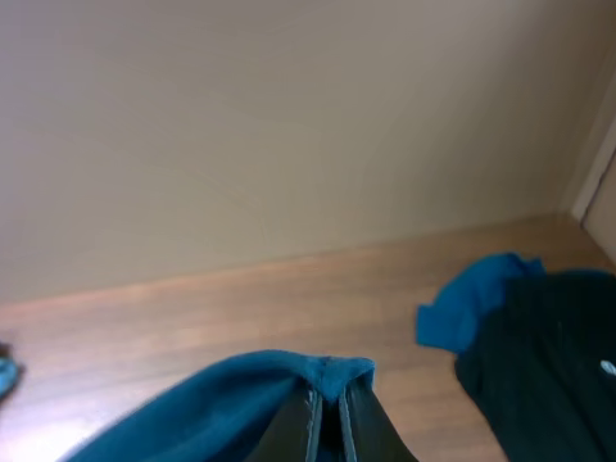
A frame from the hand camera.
[request] Which has the larger depth value, point (517, 93) or point (416, 299)? Use a full sentence.
[reply] When point (517, 93) and point (416, 299) are compared by camera distance, the farther is point (416, 299).
[request] From the camera, how far is point (370, 185)? Round it. Use a full sentence.
[reply] Along the camera's viewing axis, point (370, 185) is 76 centimeters out.
[request] Is point (472, 412) nearer to the point the photo was taken from than point (334, 230)?
[reply] yes
[request] Camera-wise, point (122, 281) or point (94, 383), which is closer? Use a full sentence.
[reply] Between point (122, 281) and point (94, 383), the one that comes first in depth is point (94, 383).
